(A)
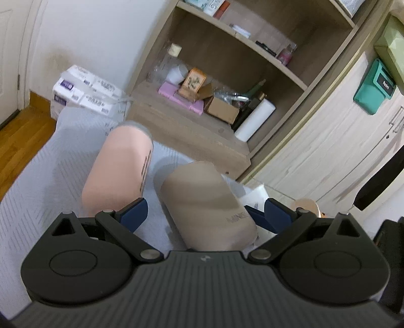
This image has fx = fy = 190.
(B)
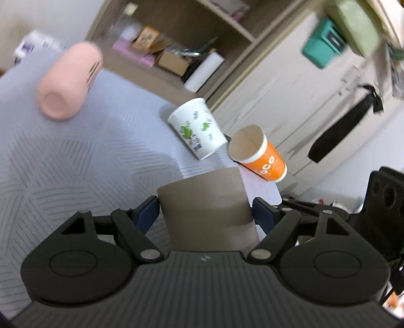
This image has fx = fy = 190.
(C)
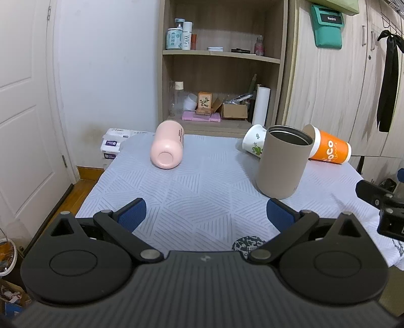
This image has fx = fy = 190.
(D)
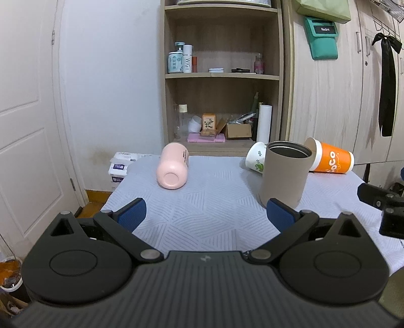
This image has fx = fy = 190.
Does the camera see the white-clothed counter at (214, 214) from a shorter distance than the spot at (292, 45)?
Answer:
Yes
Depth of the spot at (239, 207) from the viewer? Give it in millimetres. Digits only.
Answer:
302
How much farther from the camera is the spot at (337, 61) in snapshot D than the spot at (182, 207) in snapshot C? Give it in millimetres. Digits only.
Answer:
294
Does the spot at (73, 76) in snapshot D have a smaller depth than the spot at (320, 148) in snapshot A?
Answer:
No
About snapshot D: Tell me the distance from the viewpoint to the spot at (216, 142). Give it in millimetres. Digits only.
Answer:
849
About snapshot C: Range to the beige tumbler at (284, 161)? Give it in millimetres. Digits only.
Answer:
250
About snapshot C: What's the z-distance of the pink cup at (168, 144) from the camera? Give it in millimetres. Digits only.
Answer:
319
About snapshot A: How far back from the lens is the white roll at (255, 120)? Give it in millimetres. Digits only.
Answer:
650
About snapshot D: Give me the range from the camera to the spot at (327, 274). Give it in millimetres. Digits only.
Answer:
42
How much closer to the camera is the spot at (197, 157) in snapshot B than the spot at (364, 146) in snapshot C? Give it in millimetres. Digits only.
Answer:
430
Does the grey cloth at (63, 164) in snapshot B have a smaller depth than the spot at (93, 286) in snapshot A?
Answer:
No
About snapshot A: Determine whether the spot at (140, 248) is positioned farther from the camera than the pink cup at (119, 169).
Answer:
No
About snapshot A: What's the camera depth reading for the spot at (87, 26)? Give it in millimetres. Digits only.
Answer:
630
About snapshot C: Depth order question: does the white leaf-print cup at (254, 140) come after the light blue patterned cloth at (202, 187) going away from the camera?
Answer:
Yes
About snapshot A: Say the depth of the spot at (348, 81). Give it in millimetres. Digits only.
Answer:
406
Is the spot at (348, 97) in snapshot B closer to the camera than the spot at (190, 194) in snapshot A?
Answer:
No
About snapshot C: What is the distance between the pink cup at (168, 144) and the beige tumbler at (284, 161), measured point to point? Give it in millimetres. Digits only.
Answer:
190
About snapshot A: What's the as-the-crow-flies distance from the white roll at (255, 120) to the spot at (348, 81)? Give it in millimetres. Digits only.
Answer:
361
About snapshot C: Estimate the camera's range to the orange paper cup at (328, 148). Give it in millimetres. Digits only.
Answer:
366
